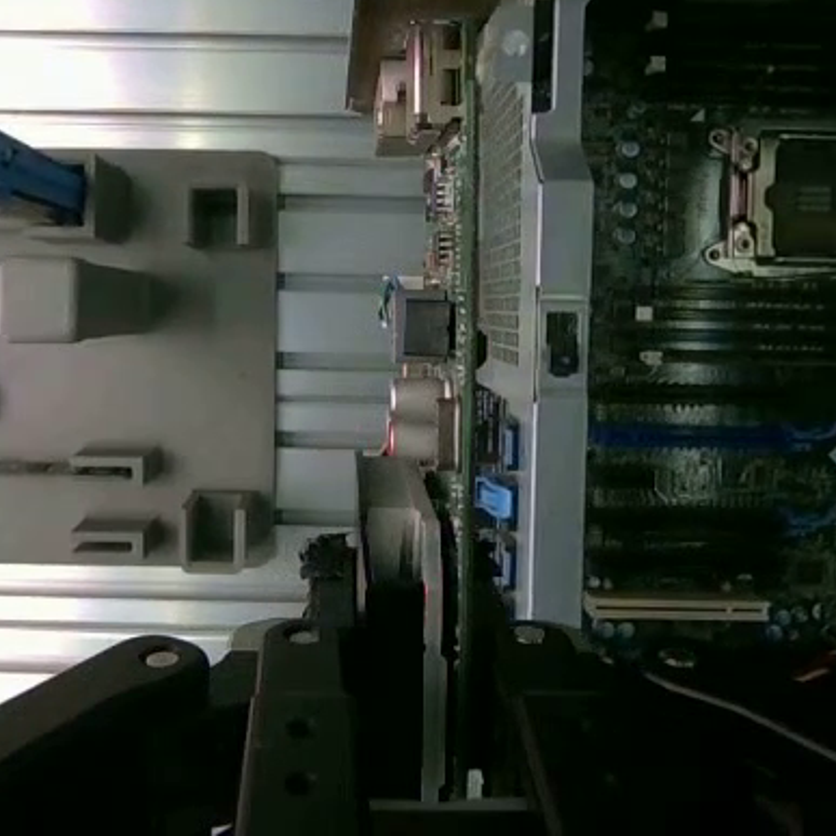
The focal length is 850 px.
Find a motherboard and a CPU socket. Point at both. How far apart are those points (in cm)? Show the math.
Motherboard: at (817, 327), depth ~ 40.7 cm
CPU socket: at (817, 186), depth ~ 40.4 cm
Difference in the image plane ~ 6.7 cm
Depth difference = 40.7 - 40.4 = 0.3 cm
Straight-line distance = sqrt(difference in the image plane**2 + depth difference**2) = sqrt(6.7**2 + 0.3**2) = 6.7 cm
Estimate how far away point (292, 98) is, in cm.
42.4
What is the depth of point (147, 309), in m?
0.413
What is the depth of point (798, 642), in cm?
41.0
